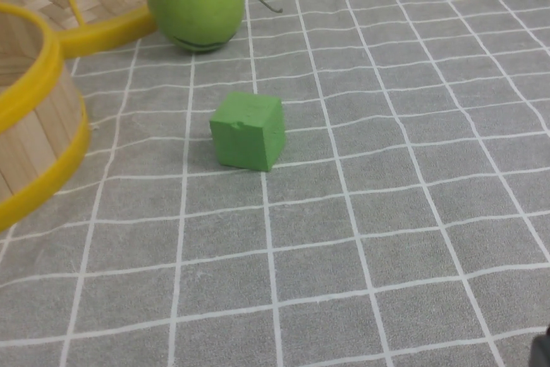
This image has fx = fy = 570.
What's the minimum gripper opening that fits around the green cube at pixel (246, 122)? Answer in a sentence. My estimate is 1.9 inches.
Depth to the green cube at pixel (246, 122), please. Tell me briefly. Around 13.4 inches.
